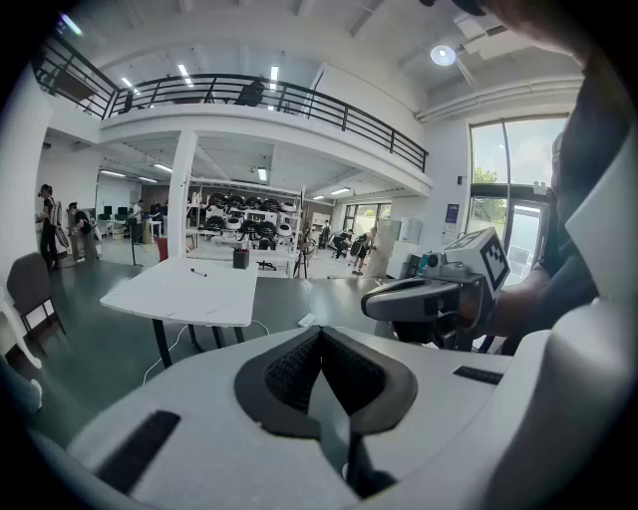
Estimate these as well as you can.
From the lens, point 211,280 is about 72 cm away.
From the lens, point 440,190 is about 313 cm away.
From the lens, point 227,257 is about 251 cm away.
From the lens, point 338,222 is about 583 cm away.
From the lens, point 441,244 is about 313 cm away.
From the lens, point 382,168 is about 275 cm away.
